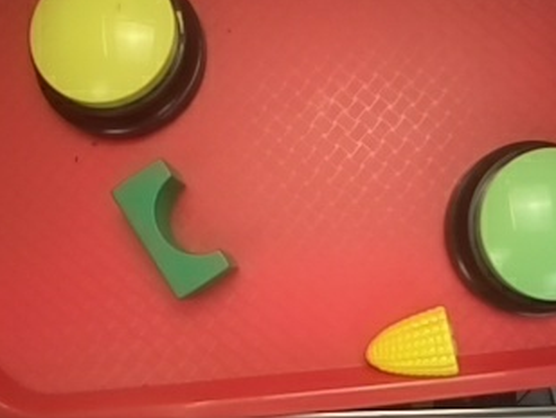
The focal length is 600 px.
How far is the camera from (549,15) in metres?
0.312

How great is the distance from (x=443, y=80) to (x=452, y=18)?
3.4cm

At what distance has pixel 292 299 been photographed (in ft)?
0.961

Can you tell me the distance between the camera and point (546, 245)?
258mm

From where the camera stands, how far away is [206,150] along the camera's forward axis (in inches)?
12.16

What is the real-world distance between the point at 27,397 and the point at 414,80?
0.824ft

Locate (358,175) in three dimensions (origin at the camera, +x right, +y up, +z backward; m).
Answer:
(0.040, 0.017, -0.302)

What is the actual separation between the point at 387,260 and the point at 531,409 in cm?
10.2

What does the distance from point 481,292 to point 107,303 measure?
0.186 m

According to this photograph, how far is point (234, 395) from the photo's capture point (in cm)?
27.8

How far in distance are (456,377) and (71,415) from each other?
7.29 inches

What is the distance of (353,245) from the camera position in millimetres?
296

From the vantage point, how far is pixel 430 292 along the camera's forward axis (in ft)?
0.949

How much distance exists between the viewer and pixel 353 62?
312 millimetres

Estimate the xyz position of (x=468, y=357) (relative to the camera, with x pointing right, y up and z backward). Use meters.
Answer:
(0.093, -0.072, -0.280)

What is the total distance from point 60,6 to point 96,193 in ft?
0.291

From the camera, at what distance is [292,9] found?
0.319 m

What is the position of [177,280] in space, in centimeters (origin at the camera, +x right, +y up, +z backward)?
(-4.7, -3.2, -27.6)
